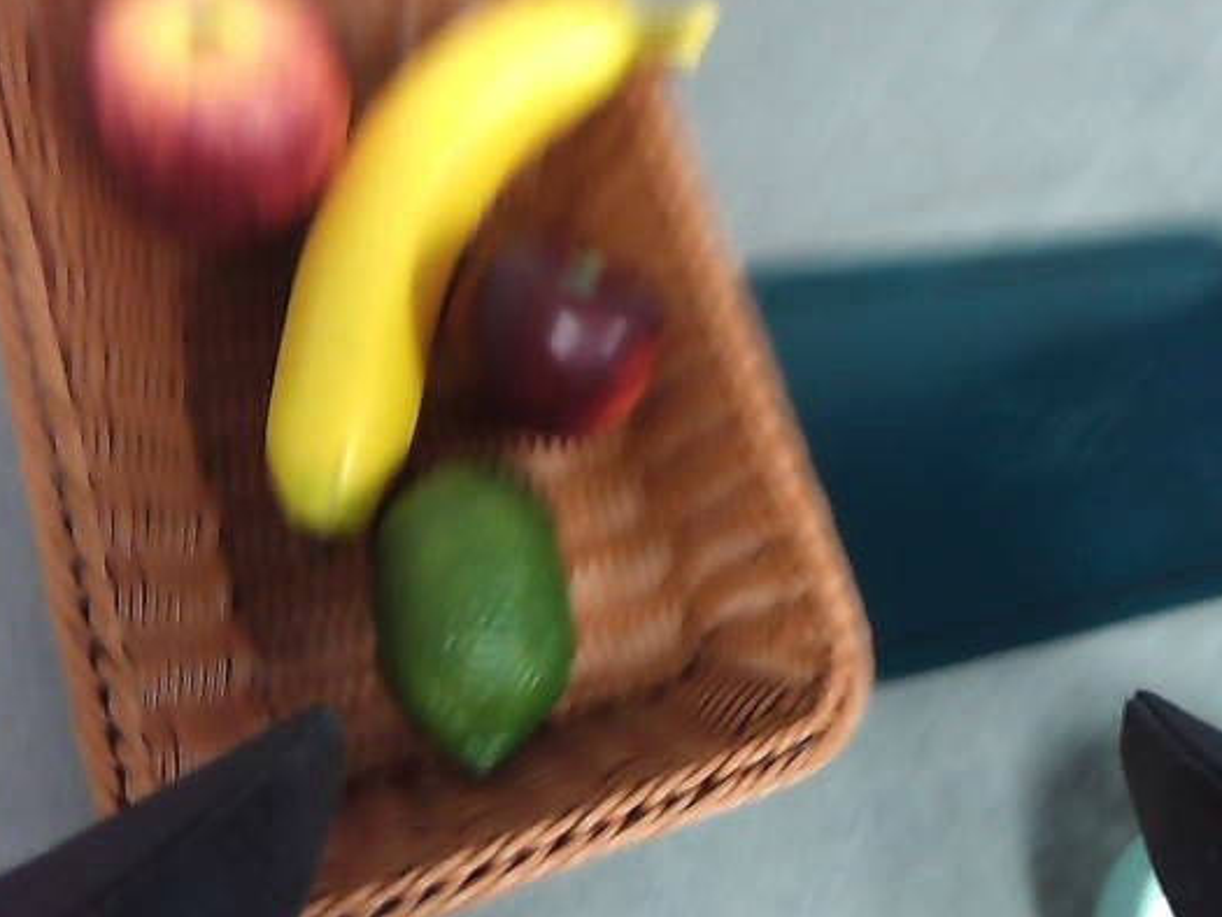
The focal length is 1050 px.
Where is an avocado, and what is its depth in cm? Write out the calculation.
Position in the image: (471, 608)
Edges: (456, 462), (490, 772)
Apparent size = √((490 - 456)² + (772 - 462)²) = 312 px
Real size ≈ 8.5 cm
Distance = focal length · real size / apparent size = 1050 · 8.5 / 312 = 28.6 cm
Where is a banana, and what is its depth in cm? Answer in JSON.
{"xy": [420, 194], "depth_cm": 31.9}
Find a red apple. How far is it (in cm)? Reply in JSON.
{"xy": [208, 66], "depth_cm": 28.5}
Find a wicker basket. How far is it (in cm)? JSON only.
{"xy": [743, 613], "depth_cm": 33.1}
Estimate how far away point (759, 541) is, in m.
0.324
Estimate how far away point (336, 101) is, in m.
0.314
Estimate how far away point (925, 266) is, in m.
0.433
